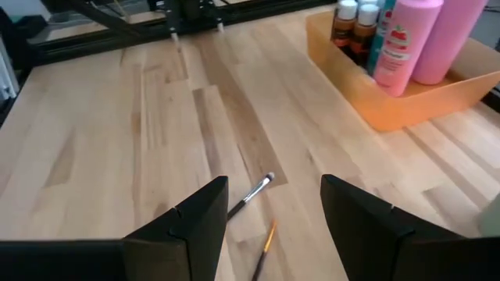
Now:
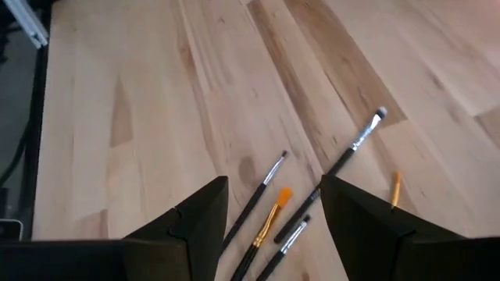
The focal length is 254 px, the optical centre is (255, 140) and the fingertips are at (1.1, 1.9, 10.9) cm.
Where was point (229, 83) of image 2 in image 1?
[164, 145]
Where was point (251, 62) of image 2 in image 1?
[185, 131]
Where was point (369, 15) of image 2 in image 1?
[276, 111]
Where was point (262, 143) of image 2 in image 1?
[178, 192]
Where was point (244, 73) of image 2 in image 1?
[177, 139]
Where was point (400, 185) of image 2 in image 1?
[274, 231]
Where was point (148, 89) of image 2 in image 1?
[95, 142]
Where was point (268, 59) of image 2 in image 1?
[198, 131]
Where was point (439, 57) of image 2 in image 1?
[315, 143]
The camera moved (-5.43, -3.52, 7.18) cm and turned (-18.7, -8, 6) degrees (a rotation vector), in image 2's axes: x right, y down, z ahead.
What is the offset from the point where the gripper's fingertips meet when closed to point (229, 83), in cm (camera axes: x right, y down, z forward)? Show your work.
In image 1: (164, 145)
Lens distortion: small
With the camera's turn undone = (164, 145) rotated by (18.7, 8, -6) degrees = (196, 69)
Parallax in x = 196 − 229 = -33 px
Pixels from centre = 196 − 255 = -59 px
Depth = (focal length × move right − pixels from centre × move ahead) ÷ parallax = (254 × (-5.43) − (-59) × 7.18) ÷ (-33) = (-1379.22 − (-423.62)) ÷ (-33) = -955.6 ÷ (-33) = 29.0 cm
Right of the camera = (x − centre x) × depth ÷ focal length = (229 − 255) × 29.0 ÷ 254 = -3.0 cm
Down from the camera = (y − centre y) × depth ÷ focal length = (83 − 140) × 29.0 ÷ 254 = -6.5 cm
From the fingertips = (right, down, depth) − fingertips = (-3.0, -6.5, 29.0) − (1.1, 1.9, 10.9) = (-4.1, -8.4, 18.1) cm
Would the fingertips close on that exact spot? no
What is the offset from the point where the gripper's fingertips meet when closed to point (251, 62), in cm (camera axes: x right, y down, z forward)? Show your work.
In image 1: (185, 131)
Lens distortion: small
With the camera's turn undone = (185, 131) rotated by (18.7, 8, -6) degrees = (214, 52)
Parallax in x = 214 − 251 = -37 px
Pixels from centre = 214 − 255 = -41 px
Depth = (focal length × move right − pixels from centre × move ahead) ÷ parallax = (254 × (-5.43) − (-41) × 7.18) ÷ (-37) = (-1379.22 − (-294.38)) ÷ (-37) = -1084.84 ÷ (-37) = 29.3 cm
Right of the camera = (x − centre x) × depth ÷ focal length = (251 − 255) × 29.3 ÷ 254 = -0.5 cm
Down from the camera = (y − centre y) × depth ÷ focal length = (62 − 140) × 29.3 ÷ 254 = -9.0 cm
From the fingertips = (right, down, depth) − fingertips = (-0.5, -9.0, 29.3) − (1.1, 1.9, 10.9) = (-1.6, -10.9, 18.4) cm
Would the fingertips close on that exact spot? no
